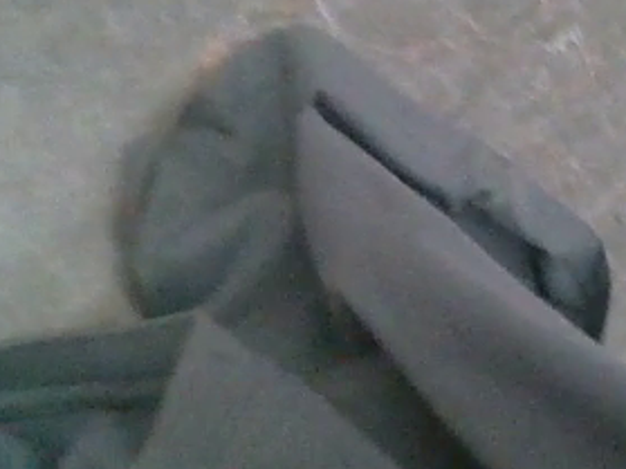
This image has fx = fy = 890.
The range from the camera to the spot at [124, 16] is 369 mm.
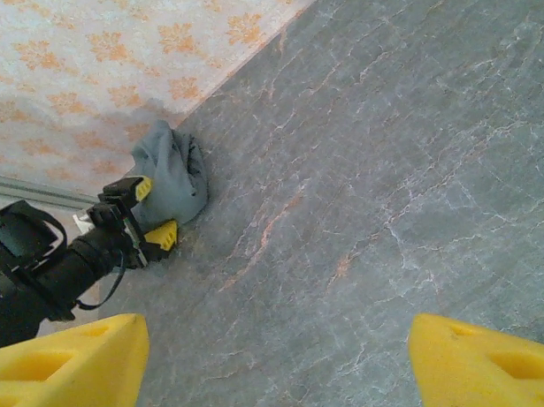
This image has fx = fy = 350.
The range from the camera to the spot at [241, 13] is 455 mm.
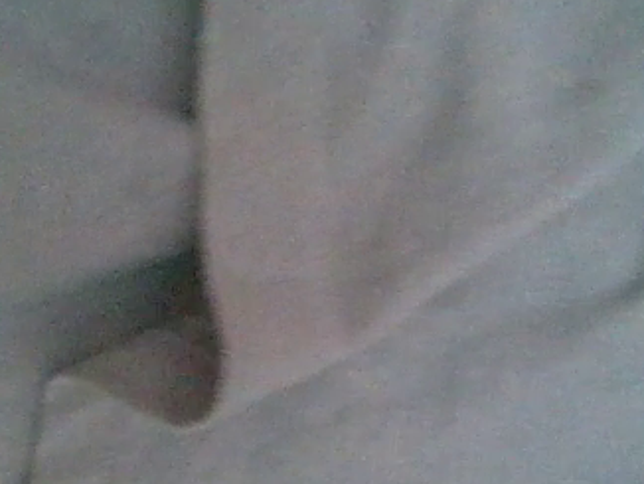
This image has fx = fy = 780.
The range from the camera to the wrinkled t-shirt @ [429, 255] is 173 mm.
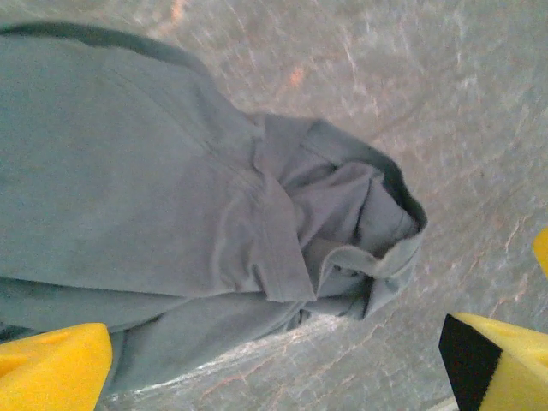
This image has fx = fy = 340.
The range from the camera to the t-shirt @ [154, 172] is 239 mm.
